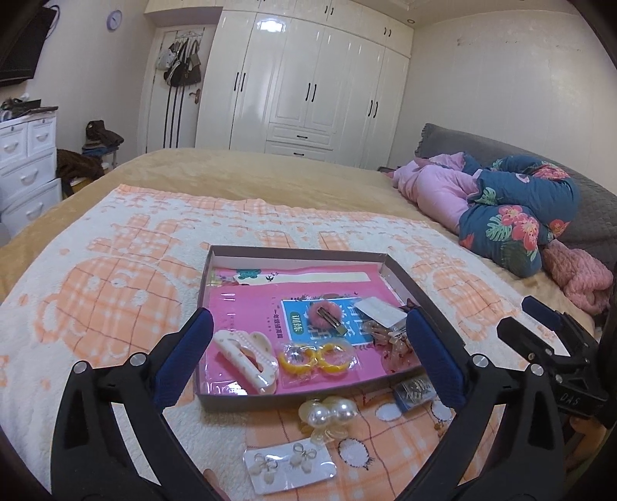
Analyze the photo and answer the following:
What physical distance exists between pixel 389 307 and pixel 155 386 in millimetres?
289

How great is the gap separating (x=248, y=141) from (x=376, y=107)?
159.7 cm

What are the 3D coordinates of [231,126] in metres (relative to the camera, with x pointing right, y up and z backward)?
(-0.835, 1.286, -2.255)

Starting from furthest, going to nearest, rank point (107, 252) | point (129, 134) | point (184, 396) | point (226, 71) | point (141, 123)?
point (141, 123)
point (129, 134)
point (226, 71)
point (107, 252)
point (184, 396)

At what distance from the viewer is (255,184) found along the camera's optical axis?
78.3cm

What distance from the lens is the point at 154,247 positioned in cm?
33.8

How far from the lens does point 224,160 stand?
43.74 inches

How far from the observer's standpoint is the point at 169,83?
6.817ft

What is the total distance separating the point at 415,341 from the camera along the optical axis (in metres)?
0.095

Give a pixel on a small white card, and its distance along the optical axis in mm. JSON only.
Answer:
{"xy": [380, 310], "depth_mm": 292}

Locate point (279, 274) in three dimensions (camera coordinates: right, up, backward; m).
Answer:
(-0.043, -0.043, -0.356)

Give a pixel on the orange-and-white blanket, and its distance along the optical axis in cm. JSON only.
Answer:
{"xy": [115, 246], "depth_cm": 30.6}

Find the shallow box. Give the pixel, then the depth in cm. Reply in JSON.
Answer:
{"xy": [301, 256], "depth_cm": 37.0}

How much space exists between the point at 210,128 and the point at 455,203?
2422mm

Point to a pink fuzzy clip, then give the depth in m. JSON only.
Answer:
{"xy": [324, 312], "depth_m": 0.261}

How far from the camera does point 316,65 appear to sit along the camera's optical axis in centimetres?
209.7

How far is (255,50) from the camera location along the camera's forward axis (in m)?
1.862

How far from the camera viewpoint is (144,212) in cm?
43.6

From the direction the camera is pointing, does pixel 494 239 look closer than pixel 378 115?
Yes

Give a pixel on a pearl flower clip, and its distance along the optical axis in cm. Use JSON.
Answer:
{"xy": [328, 416], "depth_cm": 14.6}

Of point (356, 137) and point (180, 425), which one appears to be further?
point (356, 137)

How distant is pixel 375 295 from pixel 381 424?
21.2cm
